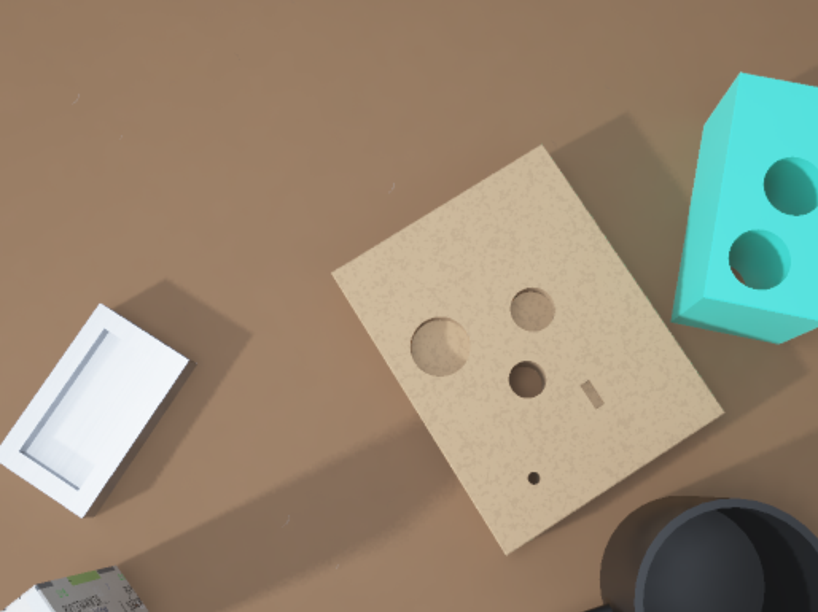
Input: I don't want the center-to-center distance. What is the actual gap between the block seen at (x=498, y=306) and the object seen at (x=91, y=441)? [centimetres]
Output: 7 centimeters
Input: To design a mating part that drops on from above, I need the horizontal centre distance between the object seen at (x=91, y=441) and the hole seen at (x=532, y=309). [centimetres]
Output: 19 centimeters
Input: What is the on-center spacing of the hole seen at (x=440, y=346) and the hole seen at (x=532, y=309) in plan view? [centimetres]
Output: 4 centimeters
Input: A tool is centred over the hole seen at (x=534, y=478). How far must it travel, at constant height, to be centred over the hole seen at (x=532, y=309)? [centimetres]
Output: 7 centimeters
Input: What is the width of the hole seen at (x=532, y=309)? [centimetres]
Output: 2 centimeters
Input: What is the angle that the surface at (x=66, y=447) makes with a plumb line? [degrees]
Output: 90°
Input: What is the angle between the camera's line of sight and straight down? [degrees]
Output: 10°
